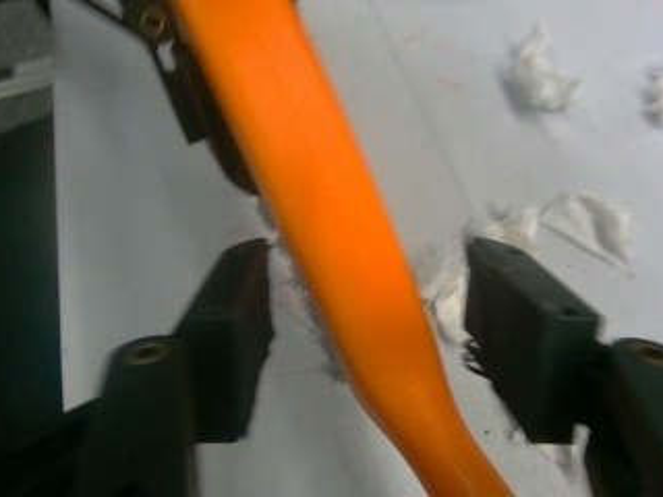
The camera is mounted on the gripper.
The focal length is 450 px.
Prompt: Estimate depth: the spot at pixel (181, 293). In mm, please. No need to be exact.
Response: approx. 209 millimetres

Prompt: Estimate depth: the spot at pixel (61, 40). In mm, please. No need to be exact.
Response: approx. 278 millimetres

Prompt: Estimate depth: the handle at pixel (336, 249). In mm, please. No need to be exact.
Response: approx. 79 millimetres

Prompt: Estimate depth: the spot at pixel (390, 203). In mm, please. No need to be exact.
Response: approx. 223 millimetres

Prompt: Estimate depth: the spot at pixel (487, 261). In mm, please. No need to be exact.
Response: approx. 90 millimetres

